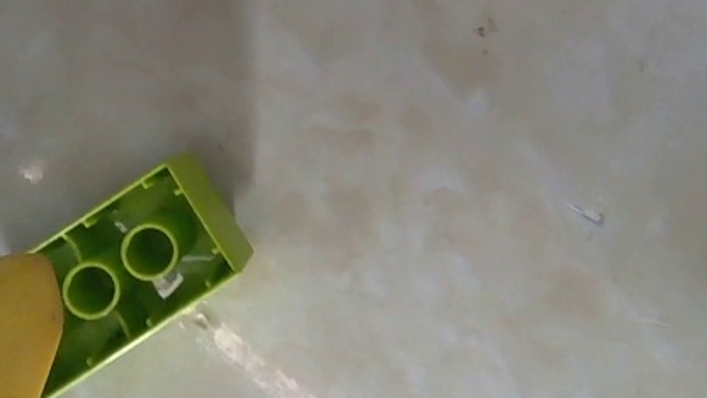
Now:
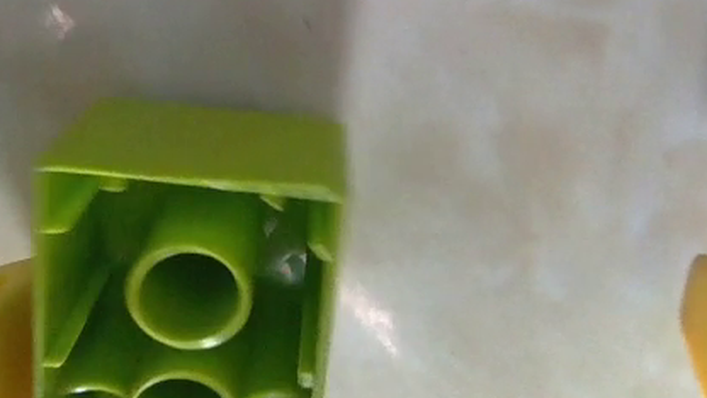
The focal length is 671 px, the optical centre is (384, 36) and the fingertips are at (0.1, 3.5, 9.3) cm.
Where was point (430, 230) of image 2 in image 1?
[300, 257]
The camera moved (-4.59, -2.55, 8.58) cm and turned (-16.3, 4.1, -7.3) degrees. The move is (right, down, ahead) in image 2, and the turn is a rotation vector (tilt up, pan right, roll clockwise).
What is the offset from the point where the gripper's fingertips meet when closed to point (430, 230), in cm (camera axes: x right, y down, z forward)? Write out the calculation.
Match in image 1: (300, 257)
Lens distortion: small
Without the rotation = (300, 257) rotated by (16.3, -4.1, 7.3) degrees = (241, 46)
Parallax in x = 241 - 430 = -189 px
Pixels from centre = 241 - 384 = -143 px
Depth = (focal length × move right - pixels from centre × move ahead) / parallax = (671 × (-4.59) - (-143) × 8.58) / (-189) = (-3079.89 - (-1226.94)) / (-189) = -1852.95 / (-189) = 9.8 cm
Right of the camera = (x - centre x) × depth / focal length = (430 - 384) × 9.8 / 671 = 0.7 cm
Down from the camera = (y - centre y) × depth / focal length = (230 - 36) × 9.8 / 671 = 2.8 cm
Offset = (right, down, depth) - fingertips = (0.7, 2.8, 9.8) - (0.1, 3.5, 9.3) = (0.6, -0.7, 0.5) cm
Between the fingers? maybe
